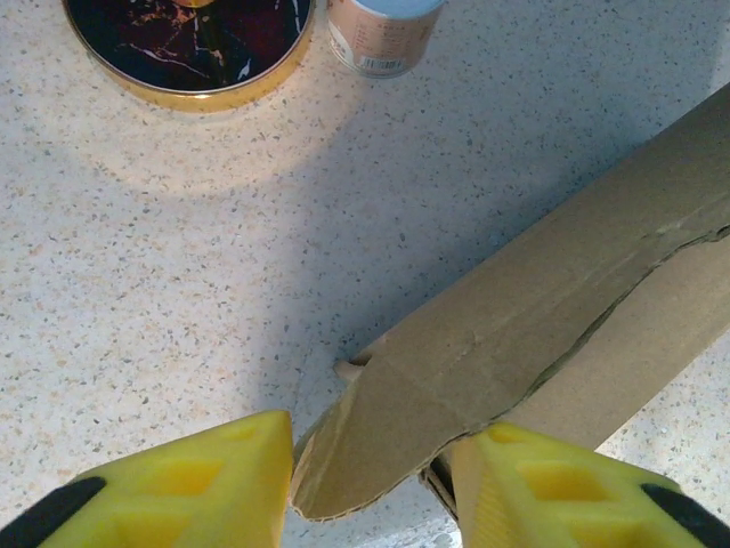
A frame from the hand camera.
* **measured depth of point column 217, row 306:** 272 mm
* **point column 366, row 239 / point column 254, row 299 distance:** 81 mm
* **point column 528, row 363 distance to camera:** 98 mm
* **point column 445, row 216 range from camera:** 301 mm
